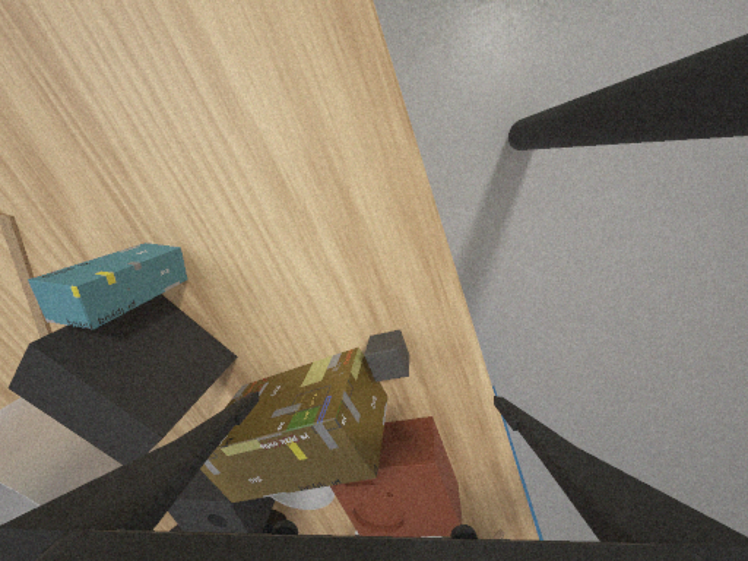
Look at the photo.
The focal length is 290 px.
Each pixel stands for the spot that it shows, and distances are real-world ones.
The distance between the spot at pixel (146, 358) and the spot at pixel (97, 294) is 7.0 centimeters.
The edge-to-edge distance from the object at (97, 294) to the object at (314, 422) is 12.2 centimeters.
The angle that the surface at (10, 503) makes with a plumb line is 0 deg.
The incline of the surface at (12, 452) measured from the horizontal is 90 deg.
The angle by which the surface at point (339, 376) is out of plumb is 0 deg.
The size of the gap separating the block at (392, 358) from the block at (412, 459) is 7.6 centimeters.
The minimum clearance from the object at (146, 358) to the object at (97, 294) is 1.3 centimeters.
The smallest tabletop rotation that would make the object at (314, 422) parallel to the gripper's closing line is 27 deg.
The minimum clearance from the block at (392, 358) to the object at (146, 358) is 14.2 centimeters.
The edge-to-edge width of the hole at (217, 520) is 2.5 centimeters.
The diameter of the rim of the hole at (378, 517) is 5.1 centimeters.
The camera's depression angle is 65 deg.
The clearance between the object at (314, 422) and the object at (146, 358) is 2.5 centimeters.
